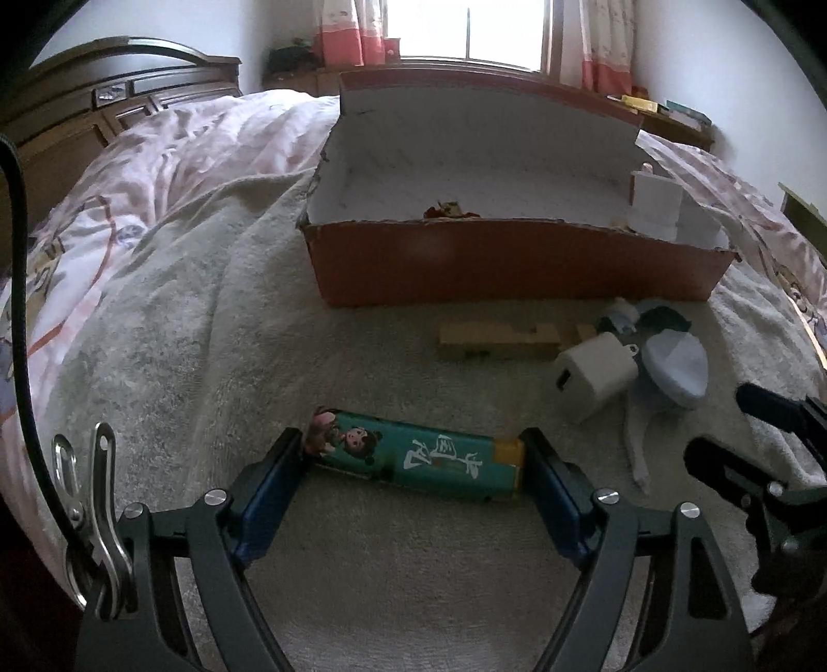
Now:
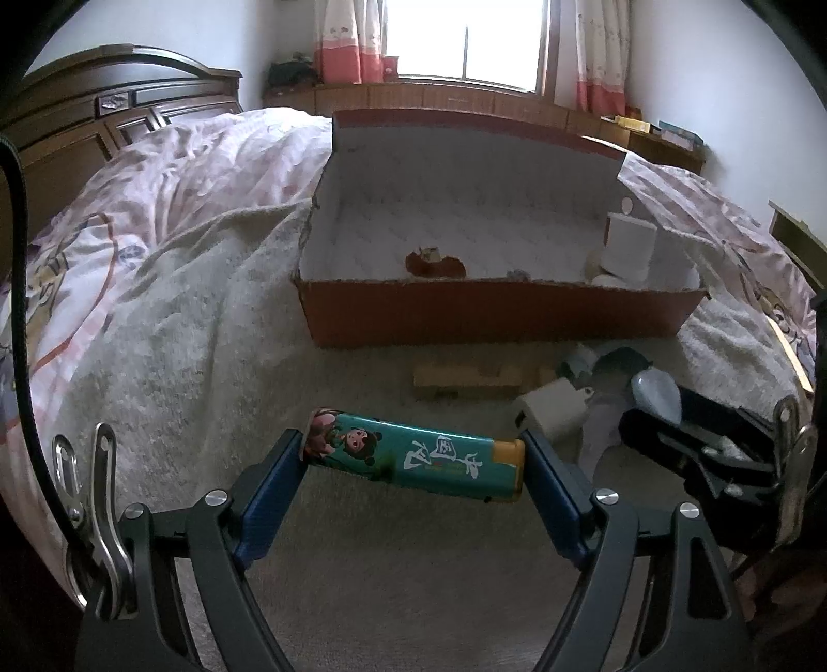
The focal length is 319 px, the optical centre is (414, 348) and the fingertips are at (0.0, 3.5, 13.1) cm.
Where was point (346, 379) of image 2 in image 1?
[360, 344]
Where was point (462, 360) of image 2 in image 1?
[491, 317]
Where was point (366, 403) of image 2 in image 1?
[384, 370]
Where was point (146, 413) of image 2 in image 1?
[135, 389]
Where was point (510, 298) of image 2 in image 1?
[540, 247]
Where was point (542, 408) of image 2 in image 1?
[588, 365]
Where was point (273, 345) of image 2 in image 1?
[278, 309]
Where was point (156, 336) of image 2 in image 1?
[149, 306]
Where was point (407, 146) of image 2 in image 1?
[418, 107]
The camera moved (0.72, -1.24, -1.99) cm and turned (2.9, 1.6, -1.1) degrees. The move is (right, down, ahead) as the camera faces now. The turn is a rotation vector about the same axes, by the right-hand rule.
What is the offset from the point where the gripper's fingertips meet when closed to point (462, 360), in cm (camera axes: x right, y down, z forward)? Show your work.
In image 1: (491, 317)
Lens distortion: small
Without the rotation = (491, 317) rotated by (-2.9, -1.6, 1.1) degrees = (482, 335)
Shift in y = 335 - 360 = -25 px
Pixels from centre = 335 - 348 = -13 px
Depth = (focal length × move down - pixels from centre × move ahead) / shift = (319 × (-1.24) - (-13) × (-1.99)) / (-25) = (-395.56 - 25.87) / (-25) = -421.43 / (-25) = 16.9 cm
Right of the camera = (x - centre x) × depth / focal length = (462 - 414) × 16.9 / 319 = 2.5 cm
Down from the camera = (y - centre y) × depth / focal length = (360 - 348) × 16.9 / 319 = 0.6 cm
From the fingertips = (right, down, depth) - fingertips = (2.5, 0.6, 16.9) - (0.0, 3.5, 13.1) = (2.5, -2.9, 3.8) cm
Would closing now pinch that exact spot? no
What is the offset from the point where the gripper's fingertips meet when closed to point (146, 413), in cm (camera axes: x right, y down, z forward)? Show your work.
In image 1: (135, 389)
Lens distortion: large, but it has little effect on this depth
Without the rotation = (135, 389) rotated by (-2.9, -1.6, 1.1) degrees = (116, 401)
Shift in x = 116 - 146 = -30 px
Pixels from centre = 116 - 414 = -298 px
Depth = (focal length × move right - pixels from centre × move ahead) / shift = (319 × 0.72 - (-298) × (-1.99)) / (-30) = (229.68 - 593.02) / (-30) = -363.34 / (-30) = 12.1 cm
Right of the camera ≈ -14.1 cm
Down from the camera ≈ 3.5 cm
From the fingertips = (right, down, depth) - fingertips = (-14.1, 3.5, 12.1) - (0.0, 3.5, 13.1) = (-14.1, 0.0, -1.0) cm
Would closing now pinch that exact spot? no
